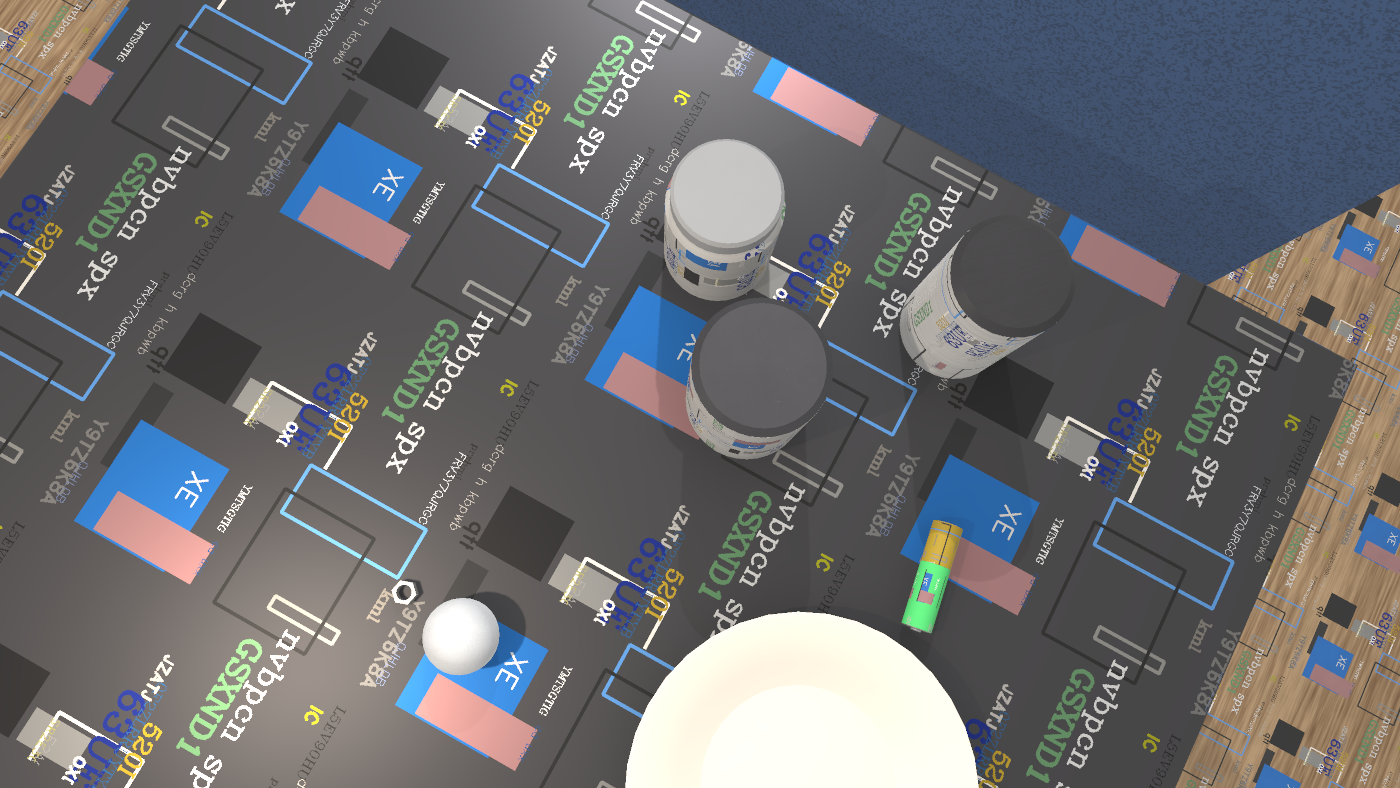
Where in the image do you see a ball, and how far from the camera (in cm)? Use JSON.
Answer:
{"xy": [460, 636], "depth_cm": 56.3}

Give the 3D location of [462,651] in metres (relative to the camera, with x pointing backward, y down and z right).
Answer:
(-0.563, 0.142, -0.131)

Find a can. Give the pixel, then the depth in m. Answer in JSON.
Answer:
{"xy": [757, 377], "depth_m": 0.526}

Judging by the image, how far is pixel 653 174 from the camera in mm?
659

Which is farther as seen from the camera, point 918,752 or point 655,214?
point 655,214

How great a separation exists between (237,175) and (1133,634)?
624 millimetres

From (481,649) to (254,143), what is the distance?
35.2 centimetres

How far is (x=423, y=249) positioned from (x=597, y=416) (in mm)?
153

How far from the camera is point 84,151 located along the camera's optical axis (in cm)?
64.6

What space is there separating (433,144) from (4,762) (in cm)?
43.9

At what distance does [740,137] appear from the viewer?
66.6 cm

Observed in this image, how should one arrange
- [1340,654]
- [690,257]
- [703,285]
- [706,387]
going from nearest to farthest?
[706,387] → [690,257] → [703,285] → [1340,654]

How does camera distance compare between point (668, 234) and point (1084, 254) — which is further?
point (1084, 254)

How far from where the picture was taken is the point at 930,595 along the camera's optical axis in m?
0.60

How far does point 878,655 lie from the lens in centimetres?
59.4

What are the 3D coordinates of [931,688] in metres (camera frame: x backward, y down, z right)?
(-0.589, 0.169, 0.133)

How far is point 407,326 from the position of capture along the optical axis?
2.084 ft

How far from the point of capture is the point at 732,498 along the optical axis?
2.051 feet

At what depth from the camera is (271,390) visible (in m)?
0.62
